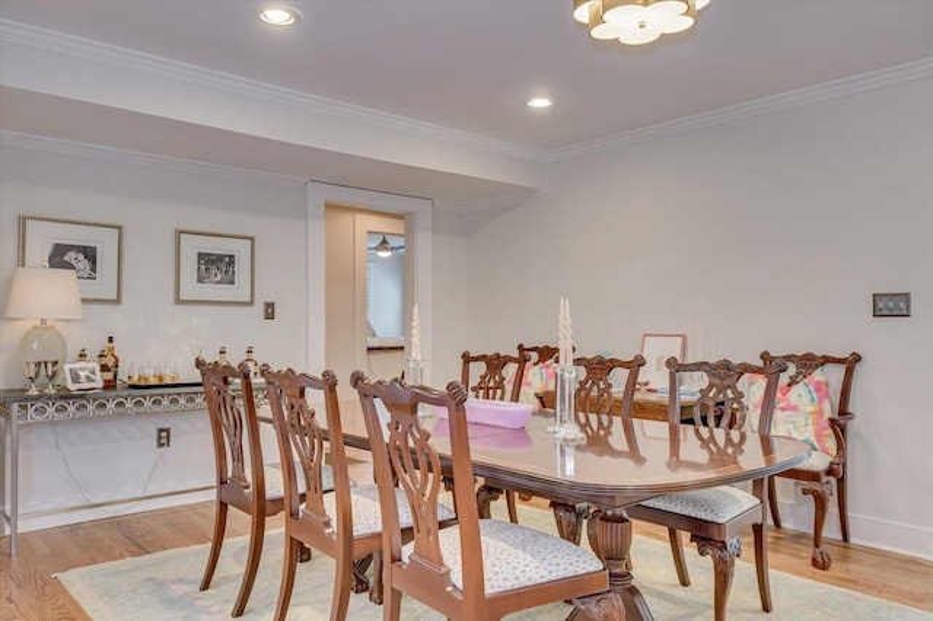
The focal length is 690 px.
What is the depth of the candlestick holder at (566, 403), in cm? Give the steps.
Endpoints: (574, 366), (564, 441)
Physical size ≈ 25.7 cm
Size in pixels = √((574 - 564)² + (441 - 366)²) = 76 px
Distance from the camera = focal length · physical size / size in pixels = 690 · 25.7 / 76 = 233.3 cm
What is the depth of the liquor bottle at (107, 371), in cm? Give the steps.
Endpoints: (103, 350), (111, 388)
Physical size ≈ 21.6 cm
Size in pixels = √((111 - 103)² + (388 - 350)²) = 39 px
Distance from the camera = focal length · physical size / size in pixels = 690 · 21.6 / 39 = 382.2 cm
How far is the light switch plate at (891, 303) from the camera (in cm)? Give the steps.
Endpoints: (872, 305), (910, 304)
Physical size ≈ 19.2 cm
Size in pixels = √((910 - 872)² + (305 - 304)²) = 38 px
Distance from the camera = focal length · physical size / size in pixels = 690 · 19.2 / 38 = 348.6 cm
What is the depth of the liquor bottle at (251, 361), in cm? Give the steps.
Endpoints: (247, 346), (257, 377)
Physical size ≈ 20.9 cm
Size in pixels = √((257 - 247)² + (377 - 346)²) = 33 px
Distance from the camera = focal length · physical size / size in pixels = 690 · 20.9 / 33 = 437.0 cm
